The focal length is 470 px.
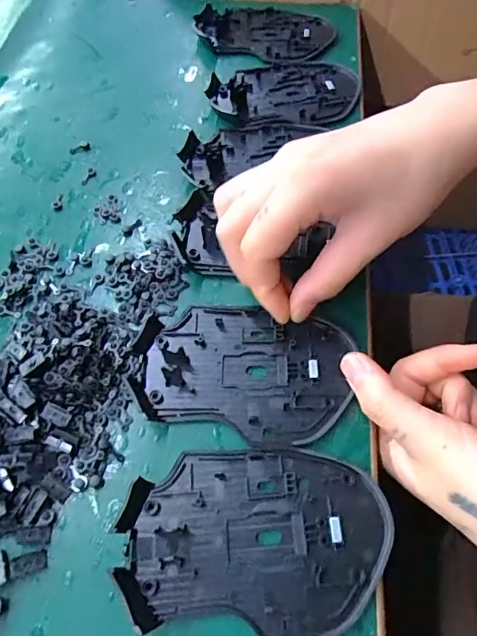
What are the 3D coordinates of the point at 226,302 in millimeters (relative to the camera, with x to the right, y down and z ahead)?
(-6, -9, 270)

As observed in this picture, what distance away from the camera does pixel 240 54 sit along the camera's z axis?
0.38 meters

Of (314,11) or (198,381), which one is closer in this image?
(198,381)

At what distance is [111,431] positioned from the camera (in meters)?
0.24

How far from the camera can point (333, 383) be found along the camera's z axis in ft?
0.80

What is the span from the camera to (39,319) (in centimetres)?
26.6

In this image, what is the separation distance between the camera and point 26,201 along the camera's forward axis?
0.31 meters

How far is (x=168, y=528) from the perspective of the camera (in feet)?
0.71

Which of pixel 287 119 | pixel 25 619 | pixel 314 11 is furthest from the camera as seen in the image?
pixel 314 11

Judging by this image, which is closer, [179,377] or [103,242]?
[179,377]

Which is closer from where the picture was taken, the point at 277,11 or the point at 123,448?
the point at 123,448

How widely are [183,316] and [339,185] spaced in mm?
114

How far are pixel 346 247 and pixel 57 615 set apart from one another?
20.3 cm

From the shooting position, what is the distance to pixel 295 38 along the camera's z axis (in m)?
0.39

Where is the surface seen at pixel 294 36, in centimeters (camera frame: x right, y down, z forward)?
(4.8, -23.9, 38.6)

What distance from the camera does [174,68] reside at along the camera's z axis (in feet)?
1.23

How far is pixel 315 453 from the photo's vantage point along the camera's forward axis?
0.744 ft

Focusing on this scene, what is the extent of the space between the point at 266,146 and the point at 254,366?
16.5cm

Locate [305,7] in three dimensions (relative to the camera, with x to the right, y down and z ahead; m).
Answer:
(0.061, -0.282, 0.409)

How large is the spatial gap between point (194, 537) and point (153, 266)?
0.15 metres

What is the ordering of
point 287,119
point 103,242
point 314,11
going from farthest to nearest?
point 314,11
point 287,119
point 103,242

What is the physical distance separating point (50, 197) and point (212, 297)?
0.14m

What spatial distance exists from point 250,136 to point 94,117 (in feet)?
0.40
